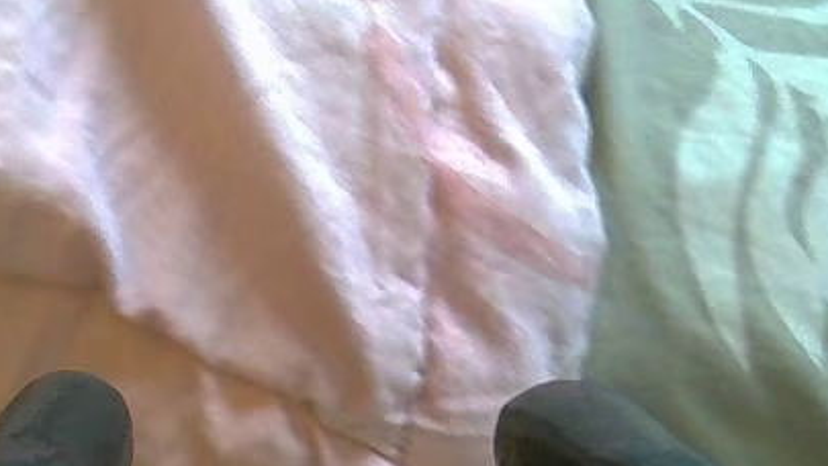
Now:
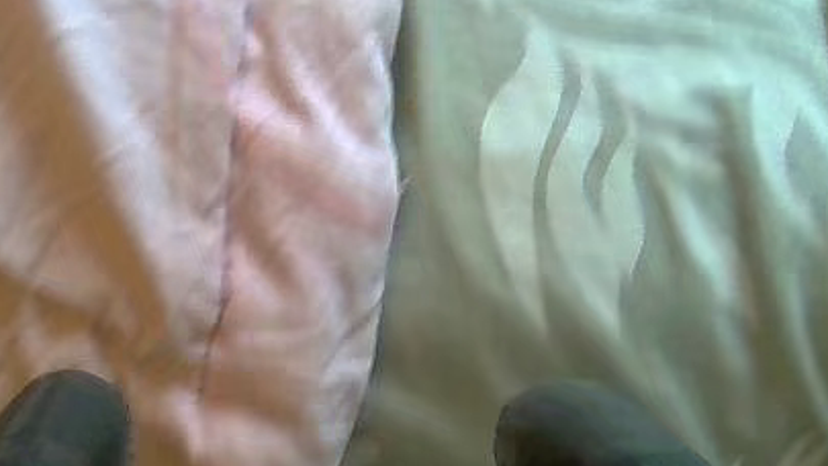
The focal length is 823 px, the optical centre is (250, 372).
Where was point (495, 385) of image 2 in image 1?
[696, 427]
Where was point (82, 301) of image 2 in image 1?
[275, 374]
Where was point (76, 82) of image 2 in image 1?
[266, 140]
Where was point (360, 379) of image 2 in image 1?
hidden
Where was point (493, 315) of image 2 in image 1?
[693, 355]
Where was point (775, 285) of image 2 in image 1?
out of view
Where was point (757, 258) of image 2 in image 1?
out of view
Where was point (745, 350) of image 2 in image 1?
out of view
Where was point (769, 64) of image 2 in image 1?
out of view
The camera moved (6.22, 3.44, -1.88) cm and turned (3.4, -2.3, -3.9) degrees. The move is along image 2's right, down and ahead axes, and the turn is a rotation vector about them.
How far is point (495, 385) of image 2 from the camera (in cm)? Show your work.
Same point in image 1: (696, 427)
Lens distortion: small
With the camera's turn undone = (696, 427) rotated by (-3.4, 2.3, 3.9) degrees = (736, 510)
Shift in x = 736 - 495 = 241 px
Pixels from centre = 736 - 250 = 486 px
Depth = (focal length * move right - pixels from centre * move ahead) / shift = (823 * 6.22 - 486 * (-1.88)) / 241 = (5119.06 - (-913.68)) / 241 = 6032.74 / 241 = 25.0 cm
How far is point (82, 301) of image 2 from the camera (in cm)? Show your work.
Same point in image 1: (275, 374)
Lens distortion: small
With the camera's turn undone = (275, 374) rotated by (-3.4, 2.3, 3.9) degrees = (306, 426)
Shift in x = 306 - 82 = 224 px
Pixels from centre = 306 - 250 = 56 px
Depth = (focal length * move right - pixels from centre * move ahead) / shift = (823 * 6.22 - 56 * (-1.88)) / 224 = (5119.06 - (-105.28)) / 224 = 5224.34 / 224 = 23.3 cm
